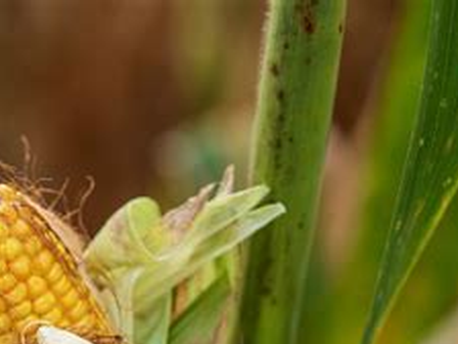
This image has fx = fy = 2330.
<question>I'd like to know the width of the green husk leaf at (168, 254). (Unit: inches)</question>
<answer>1.3in</answer>
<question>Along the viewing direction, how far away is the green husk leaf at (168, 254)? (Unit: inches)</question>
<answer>31.1in</answer>
